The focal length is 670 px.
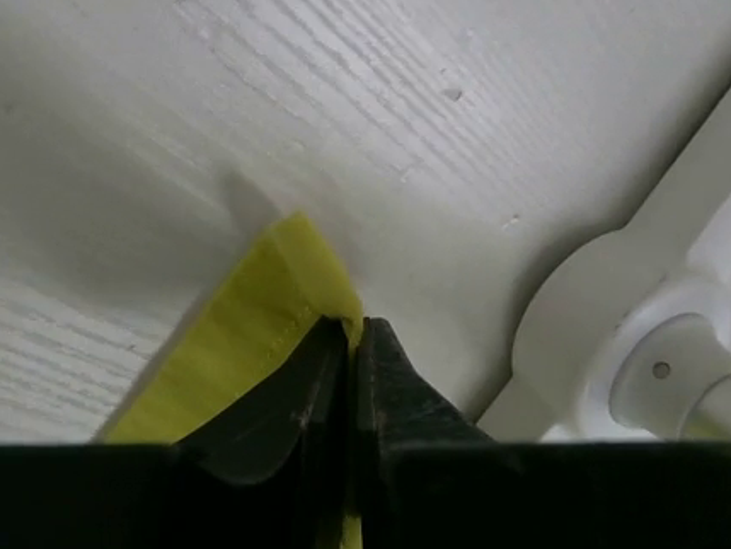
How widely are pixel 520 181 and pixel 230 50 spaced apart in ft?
0.248

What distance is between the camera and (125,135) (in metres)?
0.119

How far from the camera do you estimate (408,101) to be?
0.137 metres

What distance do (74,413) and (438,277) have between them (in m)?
0.086

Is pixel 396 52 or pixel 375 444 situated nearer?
pixel 375 444

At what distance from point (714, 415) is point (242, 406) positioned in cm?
11.4

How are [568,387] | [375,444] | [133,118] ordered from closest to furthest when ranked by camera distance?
[375,444] < [133,118] < [568,387]

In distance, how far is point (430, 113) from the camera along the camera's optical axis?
0.462 feet

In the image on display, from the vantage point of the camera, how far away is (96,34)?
4.30 inches

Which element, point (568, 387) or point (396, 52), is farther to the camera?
point (568, 387)

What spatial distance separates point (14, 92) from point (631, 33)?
0.427ft

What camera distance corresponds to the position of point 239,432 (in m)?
0.082

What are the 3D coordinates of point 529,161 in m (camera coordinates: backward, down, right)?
(-0.157, -0.027, 0.039)

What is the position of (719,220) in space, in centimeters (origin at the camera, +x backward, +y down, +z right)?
(-16.7, -1.4, 9.0)

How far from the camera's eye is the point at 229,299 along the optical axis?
0.140m

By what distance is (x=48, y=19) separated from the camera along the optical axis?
10.6 cm

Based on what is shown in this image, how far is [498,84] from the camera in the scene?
0.473ft

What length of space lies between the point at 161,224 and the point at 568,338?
10.2cm

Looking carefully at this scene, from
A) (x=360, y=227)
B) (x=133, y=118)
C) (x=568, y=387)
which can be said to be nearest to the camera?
(x=133, y=118)

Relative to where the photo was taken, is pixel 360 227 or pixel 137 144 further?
pixel 360 227

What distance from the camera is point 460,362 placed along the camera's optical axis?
0.179 m

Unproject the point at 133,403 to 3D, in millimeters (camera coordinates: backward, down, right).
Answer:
(-145, 28, -50)

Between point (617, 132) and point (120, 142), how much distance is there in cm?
11.7
